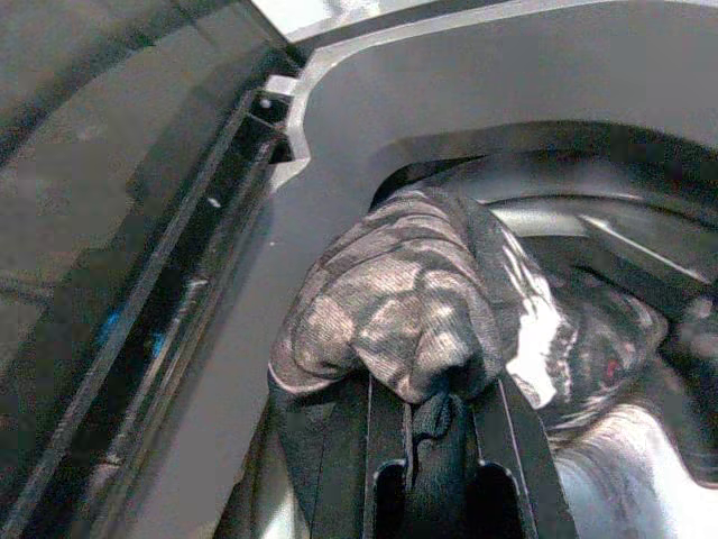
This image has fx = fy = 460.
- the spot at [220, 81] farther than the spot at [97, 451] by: 4.7cm.
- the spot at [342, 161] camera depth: 28.6cm.
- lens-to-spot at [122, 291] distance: 22.0cm.
